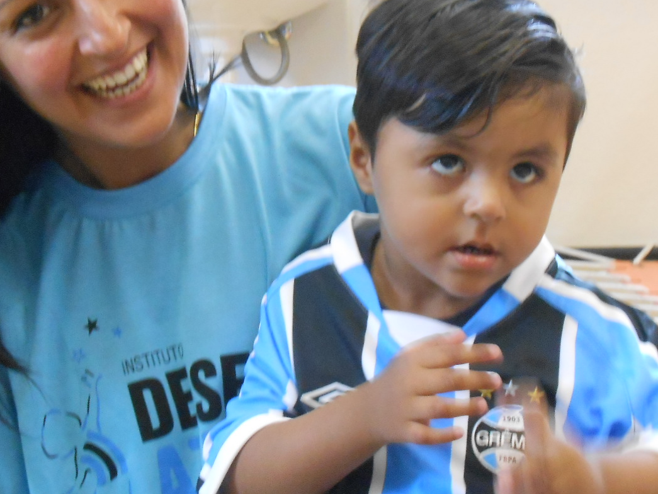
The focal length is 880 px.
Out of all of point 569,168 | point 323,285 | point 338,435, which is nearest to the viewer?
point 338,435

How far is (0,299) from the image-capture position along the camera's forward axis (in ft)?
2.75

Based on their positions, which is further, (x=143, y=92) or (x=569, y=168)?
(x=569, y=168)

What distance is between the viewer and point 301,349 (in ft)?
2.57

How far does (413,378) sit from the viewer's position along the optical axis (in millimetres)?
651

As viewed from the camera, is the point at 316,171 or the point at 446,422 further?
the point at 316,171

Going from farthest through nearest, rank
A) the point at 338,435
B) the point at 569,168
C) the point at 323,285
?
the point at 569,168 > the point at 323,285 > the point at 338,435

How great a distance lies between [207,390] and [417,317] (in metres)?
0.22

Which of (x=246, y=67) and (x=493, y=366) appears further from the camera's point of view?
(x=246, y=67)

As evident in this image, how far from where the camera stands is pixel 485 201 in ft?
2.27

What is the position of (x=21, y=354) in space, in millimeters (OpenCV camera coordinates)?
(-297, 104, 831)

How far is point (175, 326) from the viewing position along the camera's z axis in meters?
0.84

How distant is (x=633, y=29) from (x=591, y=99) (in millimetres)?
183

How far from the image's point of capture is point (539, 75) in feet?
2.31

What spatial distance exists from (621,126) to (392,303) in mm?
1492

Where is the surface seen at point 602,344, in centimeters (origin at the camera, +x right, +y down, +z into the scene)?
(22, 8, 74)

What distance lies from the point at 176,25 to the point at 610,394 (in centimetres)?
49

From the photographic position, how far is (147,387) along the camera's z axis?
83cm

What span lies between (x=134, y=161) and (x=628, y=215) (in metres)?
1.55

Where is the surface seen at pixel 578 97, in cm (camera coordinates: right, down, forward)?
(20, -12, 74)

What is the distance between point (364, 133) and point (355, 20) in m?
1.46

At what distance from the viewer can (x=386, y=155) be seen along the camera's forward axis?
2.51ft

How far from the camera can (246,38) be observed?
2.13 m
